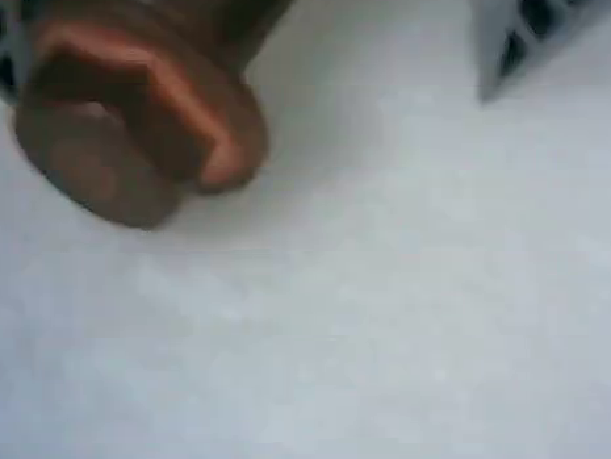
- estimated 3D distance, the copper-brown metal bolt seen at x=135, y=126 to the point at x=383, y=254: 10 cm
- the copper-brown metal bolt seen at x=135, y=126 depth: 8 cm
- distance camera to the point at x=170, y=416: 17 cm
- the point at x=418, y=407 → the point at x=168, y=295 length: 10 cm
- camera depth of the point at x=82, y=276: 15 cm
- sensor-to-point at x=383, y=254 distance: 17 cm
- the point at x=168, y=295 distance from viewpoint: 16 cm
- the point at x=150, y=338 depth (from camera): 16 cm
